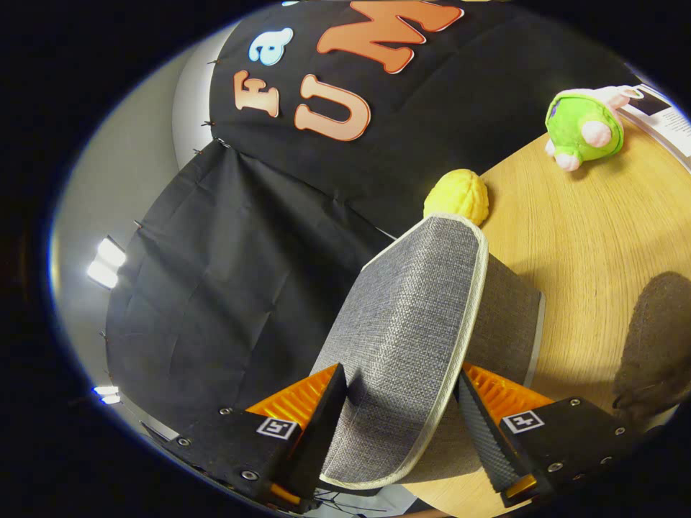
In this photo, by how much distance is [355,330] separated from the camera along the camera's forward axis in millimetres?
193

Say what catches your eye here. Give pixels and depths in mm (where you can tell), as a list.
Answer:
- dark grey shoe (663, 344)
- grey fabric storage box (505, 316): 161 mm
- white booklet (674, 130)
- yellow ridged toy (457, 196): 394 mm
- wooden table (599, 245)

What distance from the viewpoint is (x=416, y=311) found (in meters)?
0.131

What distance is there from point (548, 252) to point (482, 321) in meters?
0.180

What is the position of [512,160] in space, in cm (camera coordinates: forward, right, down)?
(39.6, 36.3, -27.3)

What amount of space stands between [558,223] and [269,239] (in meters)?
0.971

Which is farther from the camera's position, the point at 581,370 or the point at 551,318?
the point at 551,318

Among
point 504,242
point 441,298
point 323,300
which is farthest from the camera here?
point 323,300

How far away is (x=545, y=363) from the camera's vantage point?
145 mm

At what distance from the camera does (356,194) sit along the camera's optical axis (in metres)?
0.980

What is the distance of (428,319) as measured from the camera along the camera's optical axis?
126 millimetres

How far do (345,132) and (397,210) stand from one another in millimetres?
425

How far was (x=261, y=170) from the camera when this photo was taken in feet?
3.472

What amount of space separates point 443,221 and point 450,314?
0.266 ft

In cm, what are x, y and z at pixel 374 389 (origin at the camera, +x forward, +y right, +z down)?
(11.3, 1.2, 8.4)

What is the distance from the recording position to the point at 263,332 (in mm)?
906

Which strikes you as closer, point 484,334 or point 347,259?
point 484,334

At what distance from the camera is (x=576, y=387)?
9.4 centimetres
